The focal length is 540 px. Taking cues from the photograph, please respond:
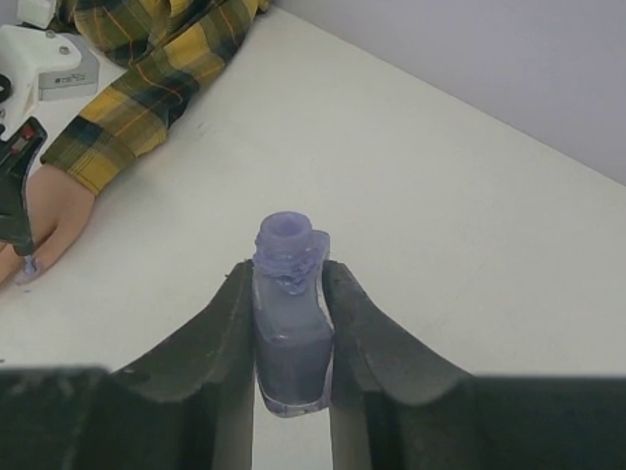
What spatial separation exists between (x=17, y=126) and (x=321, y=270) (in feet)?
0.913

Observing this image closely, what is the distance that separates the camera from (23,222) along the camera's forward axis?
0.401 m

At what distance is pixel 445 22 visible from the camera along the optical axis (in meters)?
0.549

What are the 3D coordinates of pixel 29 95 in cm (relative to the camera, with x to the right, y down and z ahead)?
(-16.9, -8.3, 31.0)

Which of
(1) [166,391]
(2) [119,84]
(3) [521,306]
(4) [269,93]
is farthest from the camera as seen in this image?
(4) [269,93]

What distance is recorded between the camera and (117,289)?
461 mm

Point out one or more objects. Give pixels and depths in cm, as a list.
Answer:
- open purple bottle [292,339]: 11.4 cm

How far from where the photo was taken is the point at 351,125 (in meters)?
0.580

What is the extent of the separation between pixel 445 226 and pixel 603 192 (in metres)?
0.162

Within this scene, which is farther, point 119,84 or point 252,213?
point 119,84

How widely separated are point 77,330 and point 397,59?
0.453 metres

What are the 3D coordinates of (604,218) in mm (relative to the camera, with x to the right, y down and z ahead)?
(271, -16, 501)

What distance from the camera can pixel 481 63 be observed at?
1.808 ft

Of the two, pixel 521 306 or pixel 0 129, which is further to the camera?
pixel 521 306

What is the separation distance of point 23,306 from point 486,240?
41.1 centimetres

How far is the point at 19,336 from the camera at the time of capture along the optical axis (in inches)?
17.17

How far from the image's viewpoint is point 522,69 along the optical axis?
20.55 inches

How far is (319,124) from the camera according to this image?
58.2cm
